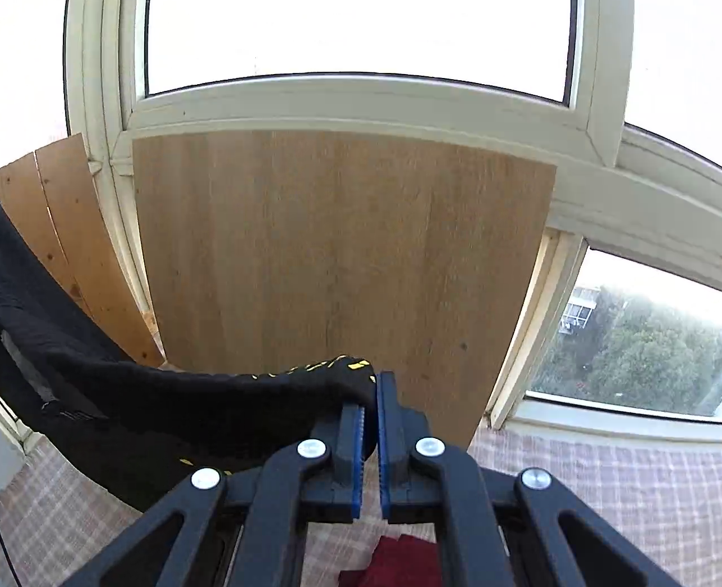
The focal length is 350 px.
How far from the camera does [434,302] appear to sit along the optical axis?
359mm

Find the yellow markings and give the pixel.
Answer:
(358, 365)

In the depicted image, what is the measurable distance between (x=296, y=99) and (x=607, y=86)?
32.6cm

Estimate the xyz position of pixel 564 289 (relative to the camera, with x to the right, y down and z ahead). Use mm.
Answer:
(243, -4, 362)

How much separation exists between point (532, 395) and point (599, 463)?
0.18m

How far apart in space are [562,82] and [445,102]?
130 millimetres

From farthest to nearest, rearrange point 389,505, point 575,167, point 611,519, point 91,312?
point 91,312
point 611,519
point 575,167
point 389,505

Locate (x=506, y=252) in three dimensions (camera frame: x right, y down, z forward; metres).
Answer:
(0.139, -0.039, 0.310)

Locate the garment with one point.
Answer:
(33, 320)

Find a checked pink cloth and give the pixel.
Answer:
[649,505]

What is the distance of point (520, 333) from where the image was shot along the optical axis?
0.42 meters

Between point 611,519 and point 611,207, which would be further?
point 611,519

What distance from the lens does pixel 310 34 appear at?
0.32 m

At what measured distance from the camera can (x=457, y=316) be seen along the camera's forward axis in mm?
357

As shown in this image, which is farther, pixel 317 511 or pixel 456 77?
pixel 456 77

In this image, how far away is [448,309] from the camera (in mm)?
357

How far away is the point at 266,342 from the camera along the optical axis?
0.47 metres

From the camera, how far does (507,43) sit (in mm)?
258

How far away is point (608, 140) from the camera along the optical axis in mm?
246

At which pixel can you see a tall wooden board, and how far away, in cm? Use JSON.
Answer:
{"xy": [336, 264], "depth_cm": 37.8}

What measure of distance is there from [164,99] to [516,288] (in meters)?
0.53
